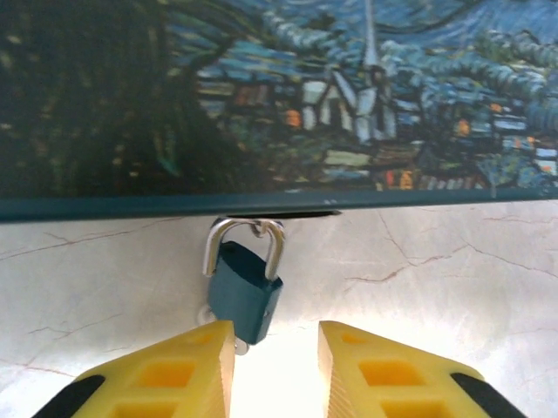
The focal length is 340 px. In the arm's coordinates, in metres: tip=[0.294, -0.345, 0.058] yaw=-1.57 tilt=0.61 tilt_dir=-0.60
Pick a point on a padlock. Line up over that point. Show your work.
Padlock: pixel (244, 292)
Where the gripper would land: (261, 326)
Error right in the image ≈ -0.007 m
Error up in the image ≈ 0.012 m
Image right, in the arm's axes = (cos(yaw), sin(yaw)) = (cos(-1.57), sin(-1.57)) = (0.001, -1.000)
Image up, in the arm's axes = (-sin(yaw), cos(yaw)) = (1.000, 0.001)
Move = error right * image right + error up * image up = -0.007 * (0.001, -1.000) + 0.012 * (1.000, 0.001) = (0.012, 0.007) m
Goal = tip + move = (0.294, -0.345) + (0.012, 0.007) = (0.306, -0.338) m
Distance to move = sqrt(0.012^2 + 0.007^2) = 0.014 m
Lined up before moving (within 0.02 m)? 0.014 < 0.02, so yes
